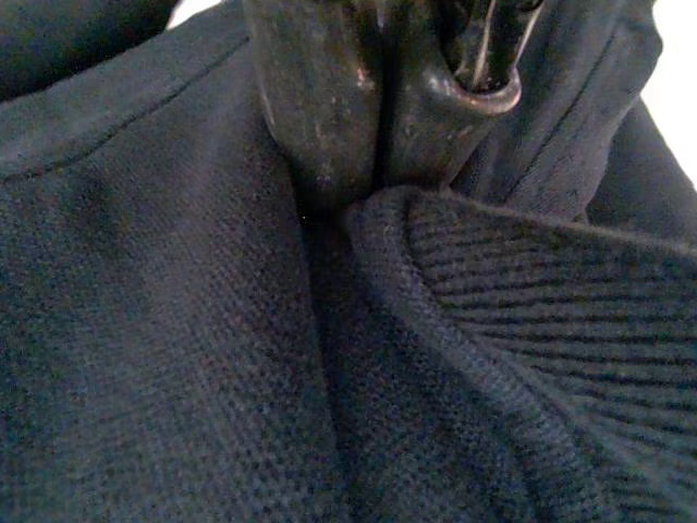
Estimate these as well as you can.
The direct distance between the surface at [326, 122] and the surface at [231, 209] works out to 0.018 meters.
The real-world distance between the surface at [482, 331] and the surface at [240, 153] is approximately 0.044 meters.
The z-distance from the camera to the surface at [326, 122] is 0.059 meters.
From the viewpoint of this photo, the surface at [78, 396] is 0.064 meters away.
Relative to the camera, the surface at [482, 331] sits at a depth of 0.060 meters.
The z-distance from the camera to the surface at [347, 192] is 0.073 meters.
